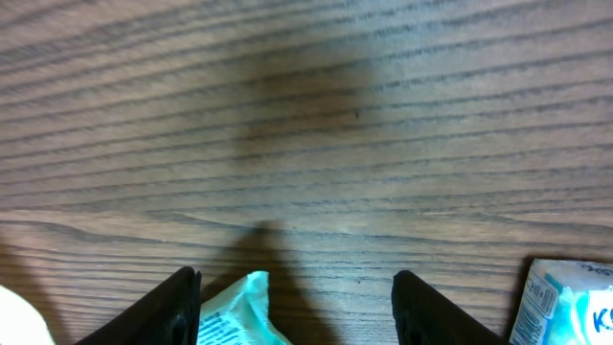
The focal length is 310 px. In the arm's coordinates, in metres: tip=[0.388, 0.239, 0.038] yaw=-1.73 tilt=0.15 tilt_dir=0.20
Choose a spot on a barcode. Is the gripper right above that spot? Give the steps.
Barcode: at (529, 326)
Where the gripper would land: (309, 223)
Offset right in the picture ≈ 0.091 m
Offset up in the picture ≈ -0.035 m
Picture right, in the arm's axes = (cos(yaw), sin(yaw)) = (cos(-1.73), sin(-1.73)) = (-0.159, -0.987)
Picture up, in the arm's axes = (-sin(yaw), cos(yaw)) = (0.987, -0.159)
Move = offset right × picture right + offset up × picture up = 0.091 × (-0.159, -0.987) + (-0.035) × (0.987, -0.159) = (-0.049, -0.084) m
New position = tip + move = (0.388, 0.239) + (-0.049, -0.084) = (0.339, 0.155) m
Length of the move = √((-0.049)² + (-0.084)²) = 0.097 m
Lined up (within 0.02 m)? 0.097 ≥ 0.02, so no
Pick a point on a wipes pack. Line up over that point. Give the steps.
Wipes pack: at (565, 316)
Where the gripper would land: (309, 223)
Offset right in the picture ≈ 0.094 m
Offset up in the picture ≈ -0.020 m
Picture right, in the arm's axes = (cos(yaw), sin(yaw)) = (cos(-1.73), sin(-1.73)) = (-0.159, -0.987)
Picture up, in the arm's axes = (-sin(yaw), cos(yaw)) = (0.987, -0.159)
Move = offset right × picture right + offset up × picture up = 0.094 × (-0.159, -0.987) + (-0.020) × (0.987, -0.159) = (-0.035, -0.090) m
New position = tip + move = (0.388, 0.239) + (-0.035, -0.090) = (0.353, 0.149) m
Length of the move = √((-0.035)² + (-0.090)²) = 0.097 m
Lined up to begin with (within 0.02 m)? 0.097 ≥ 0.02, so no
